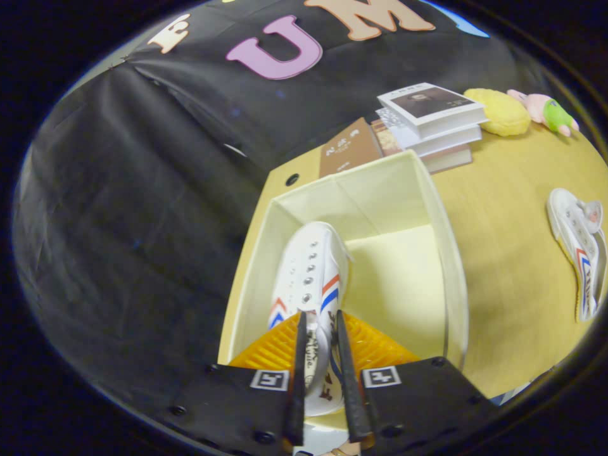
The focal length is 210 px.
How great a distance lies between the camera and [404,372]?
0.182 ft

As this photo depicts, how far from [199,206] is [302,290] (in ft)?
2.513

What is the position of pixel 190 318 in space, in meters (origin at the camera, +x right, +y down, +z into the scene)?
(-0.505, 0.437, 0.724)

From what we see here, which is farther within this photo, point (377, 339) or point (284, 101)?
point (284, 101)

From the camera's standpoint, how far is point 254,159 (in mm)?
889

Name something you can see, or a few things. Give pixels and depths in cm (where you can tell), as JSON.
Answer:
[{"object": "open storage box", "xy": [449, 253]}, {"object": "white shoe", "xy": [310, 272], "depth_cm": 16.9}, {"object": "desk", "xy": [519, 266]}]

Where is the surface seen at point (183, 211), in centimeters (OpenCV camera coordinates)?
(-48.1, -8.1, 73.0)

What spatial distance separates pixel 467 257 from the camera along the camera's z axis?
216 mm

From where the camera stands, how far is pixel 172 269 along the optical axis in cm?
70.3

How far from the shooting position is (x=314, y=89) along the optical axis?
1.938 feet

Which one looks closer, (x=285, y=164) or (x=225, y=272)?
(x=285, y=164)

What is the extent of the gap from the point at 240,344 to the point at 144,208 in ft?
2.388

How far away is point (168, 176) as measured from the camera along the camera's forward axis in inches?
26.21

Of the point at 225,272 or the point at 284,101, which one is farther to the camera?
the point at 225,272

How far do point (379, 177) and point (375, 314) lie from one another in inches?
7.90

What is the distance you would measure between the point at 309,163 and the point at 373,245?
1.410 feet

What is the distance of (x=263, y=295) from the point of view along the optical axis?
0.235 m

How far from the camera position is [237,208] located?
890mm
